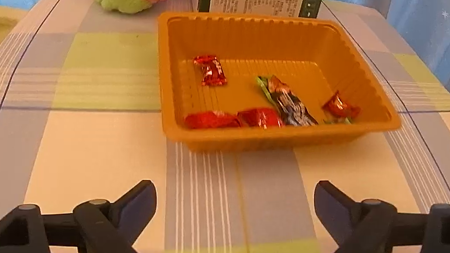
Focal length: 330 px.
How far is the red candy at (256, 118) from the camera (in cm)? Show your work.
True span ≈ 4.6 cm
Opposite edges: (239, 118), (280, 118)
Span in the image = 280 - 239 = 41 px
Distance from the camera = focal length × true span / span in the image = 330 × 4.6 / 41 = 37.0 cm
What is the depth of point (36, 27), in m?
0.465
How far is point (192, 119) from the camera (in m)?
0.357
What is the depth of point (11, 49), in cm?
41.2
